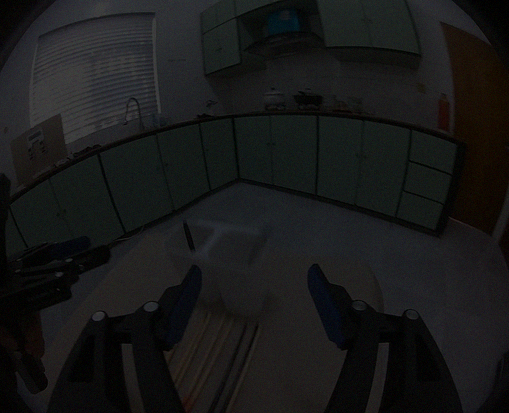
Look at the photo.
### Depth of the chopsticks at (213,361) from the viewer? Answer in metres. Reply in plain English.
In camera coordinates, the chopsticks at (213,361) has a depth of 0.21 meters.

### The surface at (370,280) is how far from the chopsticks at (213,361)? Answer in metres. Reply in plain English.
The segment joining the chopsticks at (213,361) and the surface at (370,280) has a length of 0.31 meters.

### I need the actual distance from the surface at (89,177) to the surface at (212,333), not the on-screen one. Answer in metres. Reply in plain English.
Measured in 3D, the distance from the surface at (89,177) to the surface at (212,333) is 1.42 meters.

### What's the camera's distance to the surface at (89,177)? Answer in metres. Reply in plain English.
In this image, the depth of the surface at (89,177) is roughly 1.01 meters.

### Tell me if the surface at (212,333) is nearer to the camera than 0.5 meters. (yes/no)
Yes.

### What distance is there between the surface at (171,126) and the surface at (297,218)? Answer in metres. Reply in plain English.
The distance separating the surface at (171,126) and the surface at (297,218) is roughly 1.29 meters.

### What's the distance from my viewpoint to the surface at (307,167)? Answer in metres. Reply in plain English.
In this image, the depth of the surface at (307,167) is roughly 1.63 meters.

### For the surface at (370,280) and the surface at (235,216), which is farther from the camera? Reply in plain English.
For the surface at (370,280) versus the surface at (235,216), the deeper object is the surface at (235,216).

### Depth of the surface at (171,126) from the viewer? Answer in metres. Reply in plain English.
Along the camera's viewing axis, the surface at (171,126) is 1.40 meters out.

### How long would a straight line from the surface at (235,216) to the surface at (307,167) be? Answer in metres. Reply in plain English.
The segment joining the surface at (235,216) and the surface at (307,167) has a length of 0.75 meters.

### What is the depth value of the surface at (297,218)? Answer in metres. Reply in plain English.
From where the picture was taken, the surface at (297,218) is about 1.48 meters away.

